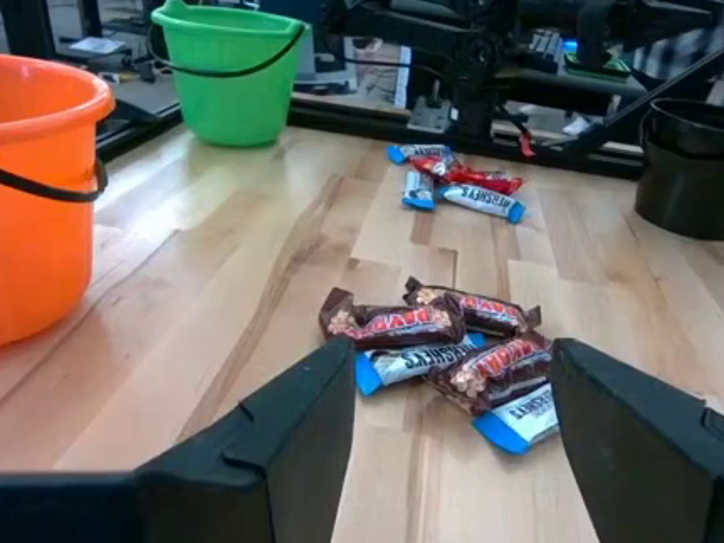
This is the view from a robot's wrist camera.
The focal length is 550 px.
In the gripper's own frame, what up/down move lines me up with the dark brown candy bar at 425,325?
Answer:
The TCP, moving up or down in the end effector's frame to center on the dark brown candy bar at 425,325, needs to go 9.8 cm down.
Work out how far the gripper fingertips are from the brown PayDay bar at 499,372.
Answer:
Around 20.8 cm to the brown PayDay bar at 499,372.
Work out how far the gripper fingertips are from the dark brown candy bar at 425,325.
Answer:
Around 23.7 cm to the dark brown candy bar at 425,325.
